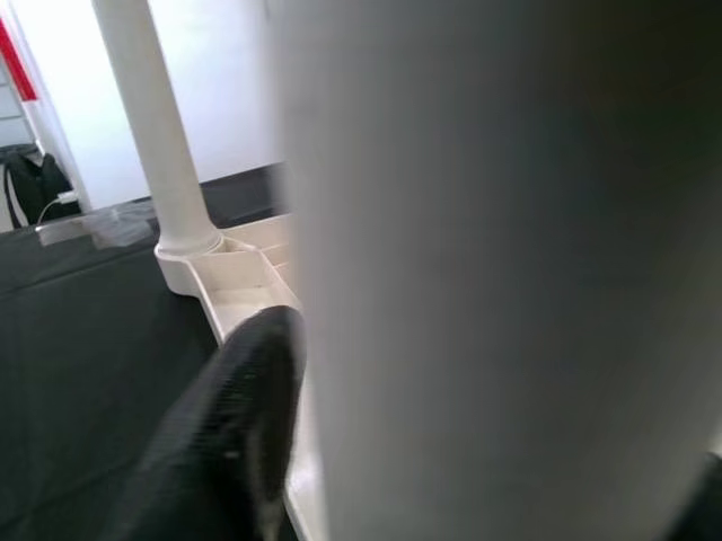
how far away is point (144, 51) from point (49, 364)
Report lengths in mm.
243

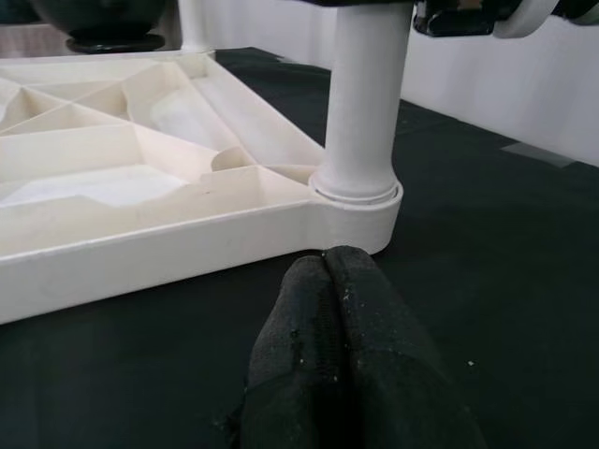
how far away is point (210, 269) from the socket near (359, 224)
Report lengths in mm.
81

